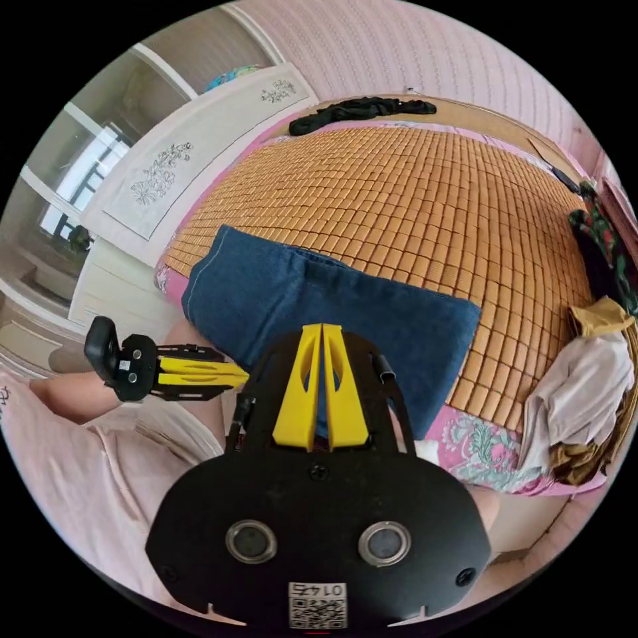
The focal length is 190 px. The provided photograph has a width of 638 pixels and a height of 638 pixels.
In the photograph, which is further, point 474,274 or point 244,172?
point 244,172

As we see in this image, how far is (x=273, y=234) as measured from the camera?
389 millimetres

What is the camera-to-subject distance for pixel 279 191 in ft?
1.493

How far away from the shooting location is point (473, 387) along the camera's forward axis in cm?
18.5

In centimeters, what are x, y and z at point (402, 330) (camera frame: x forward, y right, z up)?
(21.9, 10.1, -0.5)

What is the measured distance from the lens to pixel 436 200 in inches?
11.08

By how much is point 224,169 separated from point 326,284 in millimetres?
1099

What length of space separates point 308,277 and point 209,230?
51.1 cm

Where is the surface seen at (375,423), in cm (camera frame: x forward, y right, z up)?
(6.2, 2.0, -3.6)

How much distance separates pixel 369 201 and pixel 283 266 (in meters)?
0.230

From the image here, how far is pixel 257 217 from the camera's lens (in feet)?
1.445

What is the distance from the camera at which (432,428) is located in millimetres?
194

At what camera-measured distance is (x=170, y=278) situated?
58.9 cm

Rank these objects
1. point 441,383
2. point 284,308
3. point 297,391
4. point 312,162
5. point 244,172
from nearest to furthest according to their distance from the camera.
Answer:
1. point 297,391
2. point 441,383
3. point 284,308
4. point 312,162
5. point 244,172

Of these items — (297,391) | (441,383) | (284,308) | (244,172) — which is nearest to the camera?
(297,391)

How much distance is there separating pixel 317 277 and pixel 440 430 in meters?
0.292

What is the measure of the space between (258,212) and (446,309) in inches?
19.97

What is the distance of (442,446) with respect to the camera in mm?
183

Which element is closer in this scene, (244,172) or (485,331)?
(485,331)

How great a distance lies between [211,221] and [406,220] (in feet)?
2.165

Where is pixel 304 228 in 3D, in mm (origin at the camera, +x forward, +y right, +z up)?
(361, -36, 205)

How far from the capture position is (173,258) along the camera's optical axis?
2.035 feet

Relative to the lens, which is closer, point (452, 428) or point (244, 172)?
point (452, 428)
